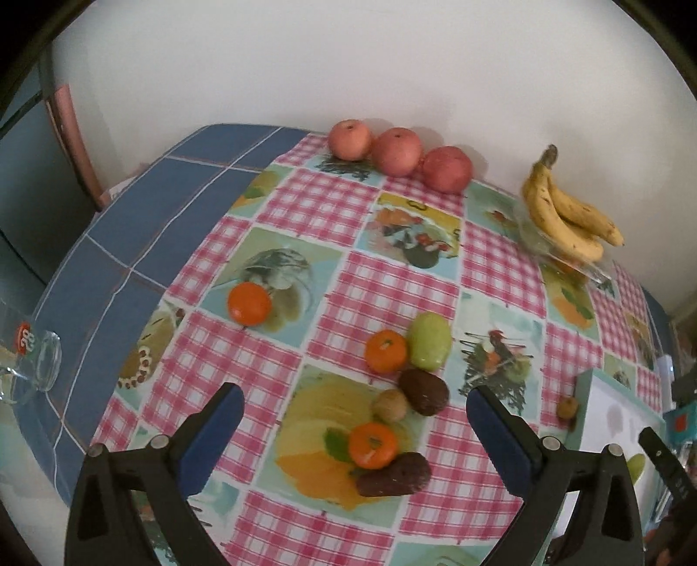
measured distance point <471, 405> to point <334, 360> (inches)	5.6
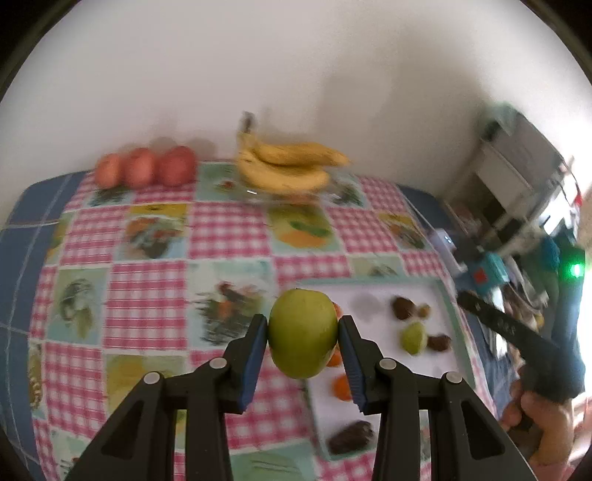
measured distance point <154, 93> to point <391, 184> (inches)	23.7
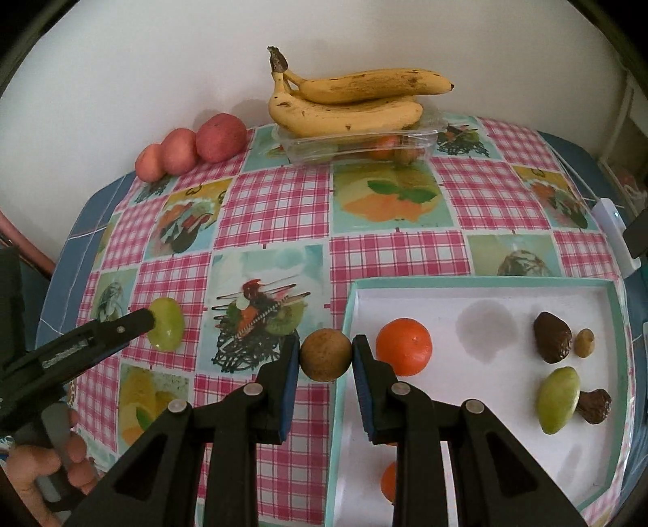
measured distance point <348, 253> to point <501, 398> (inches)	7.0
